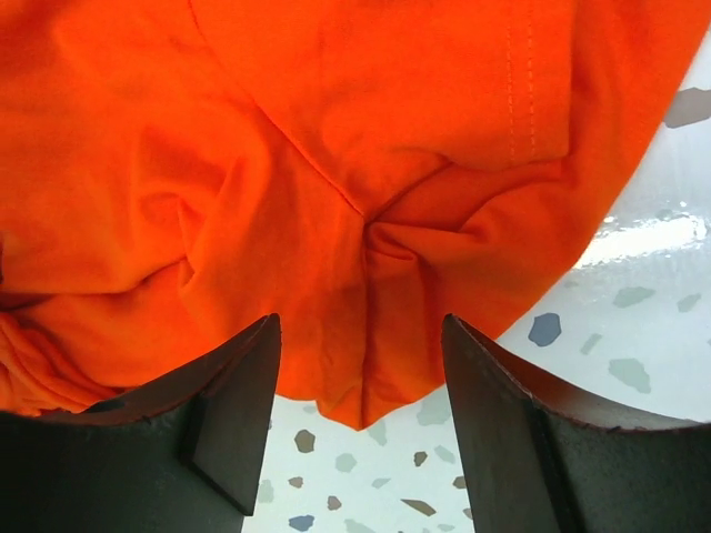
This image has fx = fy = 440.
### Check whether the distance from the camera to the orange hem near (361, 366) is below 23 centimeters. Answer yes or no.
yes

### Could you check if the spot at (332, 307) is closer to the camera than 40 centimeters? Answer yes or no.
yes

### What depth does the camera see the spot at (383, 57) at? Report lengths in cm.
14.8 centimeters

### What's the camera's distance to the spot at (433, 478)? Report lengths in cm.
22.1 centimeters

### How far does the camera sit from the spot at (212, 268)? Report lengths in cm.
15.8 centimeters

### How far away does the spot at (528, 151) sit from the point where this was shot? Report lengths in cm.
14.1 centimeters

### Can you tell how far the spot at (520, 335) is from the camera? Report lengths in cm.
18.6 centimeters

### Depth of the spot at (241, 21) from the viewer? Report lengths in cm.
15.6 centimeters

